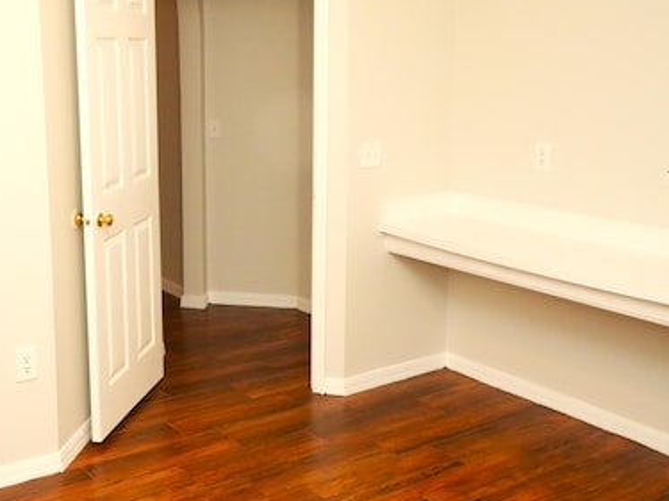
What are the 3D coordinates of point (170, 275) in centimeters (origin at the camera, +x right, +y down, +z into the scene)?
(-109, 17, 581)

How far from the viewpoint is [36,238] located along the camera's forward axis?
10.3 feet

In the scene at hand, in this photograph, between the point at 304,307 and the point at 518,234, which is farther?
the point at 304,307

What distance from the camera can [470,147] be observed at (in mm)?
4282

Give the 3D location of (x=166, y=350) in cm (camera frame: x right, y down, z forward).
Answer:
(-91, 54, 475)

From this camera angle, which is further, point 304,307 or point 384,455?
point 304,307

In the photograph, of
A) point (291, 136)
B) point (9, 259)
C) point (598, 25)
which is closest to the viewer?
point (9, 259)

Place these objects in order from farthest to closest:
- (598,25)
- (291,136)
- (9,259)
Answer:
(291,136) → (598,25) → (9,259)

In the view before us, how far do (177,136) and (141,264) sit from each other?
1.94 metres

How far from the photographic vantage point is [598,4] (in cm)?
365

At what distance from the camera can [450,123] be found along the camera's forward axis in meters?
4.33

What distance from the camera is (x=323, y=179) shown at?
399cm

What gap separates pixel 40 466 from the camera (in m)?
3.30

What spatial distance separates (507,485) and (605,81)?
1640 millimetres

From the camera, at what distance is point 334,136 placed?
155 inches

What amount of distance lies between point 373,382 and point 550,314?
87 centimetres

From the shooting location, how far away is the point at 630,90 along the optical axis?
359 cm

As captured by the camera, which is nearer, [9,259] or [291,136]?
[9,259]

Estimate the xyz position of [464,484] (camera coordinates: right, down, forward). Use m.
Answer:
(0.47, 0.86, 3.37)

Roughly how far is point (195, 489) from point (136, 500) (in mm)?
218

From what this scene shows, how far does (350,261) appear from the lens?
407 cm

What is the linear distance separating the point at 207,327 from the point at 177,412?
4.11 feet

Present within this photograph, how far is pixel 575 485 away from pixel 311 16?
9.60 ft
